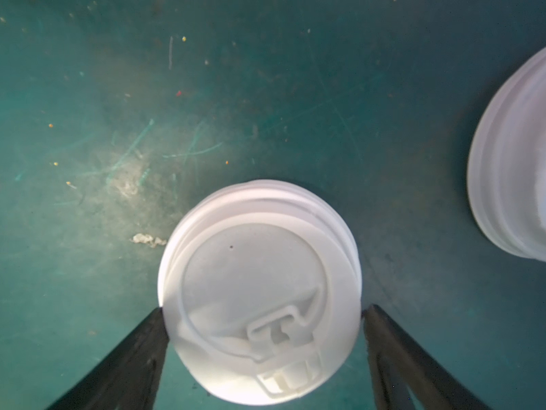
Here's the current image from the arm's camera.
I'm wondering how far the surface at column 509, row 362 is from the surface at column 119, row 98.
~23.9 cm.
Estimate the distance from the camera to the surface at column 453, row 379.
~6.6 cm.
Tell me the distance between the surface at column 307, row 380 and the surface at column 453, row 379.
~4.9 cm.
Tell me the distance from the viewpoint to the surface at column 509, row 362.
~14.3 cm.
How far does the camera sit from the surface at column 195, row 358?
~8.9 cm.
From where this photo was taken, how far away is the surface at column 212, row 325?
~9.0 cm.
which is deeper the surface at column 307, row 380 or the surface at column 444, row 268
The surface at column 444, row 268.
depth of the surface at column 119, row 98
~8.9 cm.
